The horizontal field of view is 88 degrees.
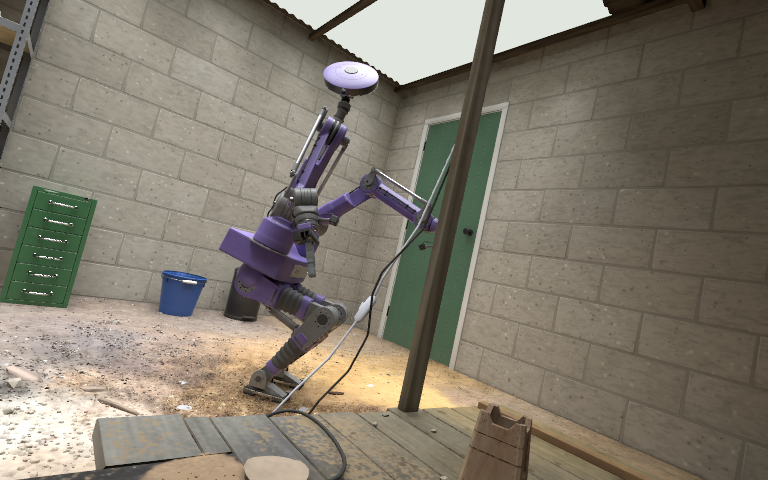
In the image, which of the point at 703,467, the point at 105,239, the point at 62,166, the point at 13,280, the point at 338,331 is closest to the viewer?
the point at 703,467

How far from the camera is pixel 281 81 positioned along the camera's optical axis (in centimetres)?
329.0

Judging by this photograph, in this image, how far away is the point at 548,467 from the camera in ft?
2.821

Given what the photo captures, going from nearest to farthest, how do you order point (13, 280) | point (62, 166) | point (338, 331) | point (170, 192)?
point (13, 280) < point (62, 166) < point (170, 192) < point (338, 331)

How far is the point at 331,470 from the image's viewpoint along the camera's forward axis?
647 millimetres

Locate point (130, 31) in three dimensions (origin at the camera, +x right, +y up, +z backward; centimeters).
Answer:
(-166.8, 137.2, -262.0)

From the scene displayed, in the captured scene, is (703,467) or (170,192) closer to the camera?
(703,467)

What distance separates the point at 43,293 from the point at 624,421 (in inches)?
121.74

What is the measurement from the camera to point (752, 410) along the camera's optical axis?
169.5 centimetres

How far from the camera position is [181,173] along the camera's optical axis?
287.7cm

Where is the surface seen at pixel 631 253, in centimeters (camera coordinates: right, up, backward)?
(135.4, -7.4, -217.8)

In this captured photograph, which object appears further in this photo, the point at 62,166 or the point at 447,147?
the point at 447,147

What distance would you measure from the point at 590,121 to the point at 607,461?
218.8cm

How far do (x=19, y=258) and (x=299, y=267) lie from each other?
1.599 metres

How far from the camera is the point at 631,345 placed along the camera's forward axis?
6.829 feet

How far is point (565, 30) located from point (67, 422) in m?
3.273

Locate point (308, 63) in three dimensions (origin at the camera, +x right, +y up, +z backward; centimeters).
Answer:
(-65.0, 151.9, -342.8)

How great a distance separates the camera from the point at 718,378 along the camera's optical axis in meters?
1.799

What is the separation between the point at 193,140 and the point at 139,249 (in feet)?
2.826

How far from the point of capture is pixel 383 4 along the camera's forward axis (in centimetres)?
282.4

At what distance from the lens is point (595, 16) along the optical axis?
2489mm

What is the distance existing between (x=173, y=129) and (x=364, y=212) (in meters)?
1.781

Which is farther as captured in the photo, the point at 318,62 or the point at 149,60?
the point at 318,62
